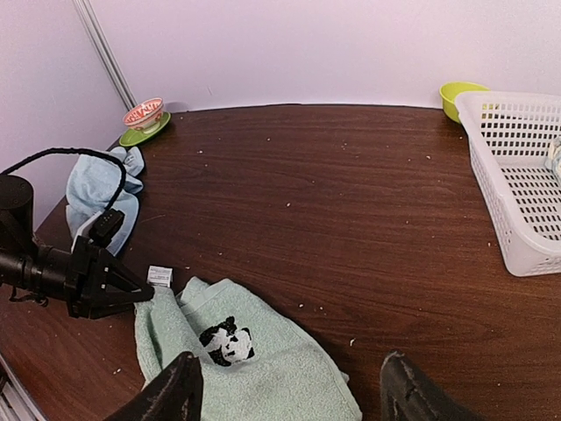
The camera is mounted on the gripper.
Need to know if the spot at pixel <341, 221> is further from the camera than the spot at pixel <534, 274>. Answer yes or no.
yes
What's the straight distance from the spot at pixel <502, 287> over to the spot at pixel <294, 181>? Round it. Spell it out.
twelve inches
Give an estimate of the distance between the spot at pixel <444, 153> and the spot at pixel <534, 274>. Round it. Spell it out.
nine inches
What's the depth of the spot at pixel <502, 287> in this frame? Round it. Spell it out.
ten inches
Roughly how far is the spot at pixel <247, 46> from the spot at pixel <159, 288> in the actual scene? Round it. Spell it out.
twenty inches
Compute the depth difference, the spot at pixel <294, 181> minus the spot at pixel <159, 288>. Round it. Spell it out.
five inches
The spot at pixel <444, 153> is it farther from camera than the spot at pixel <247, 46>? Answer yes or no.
no
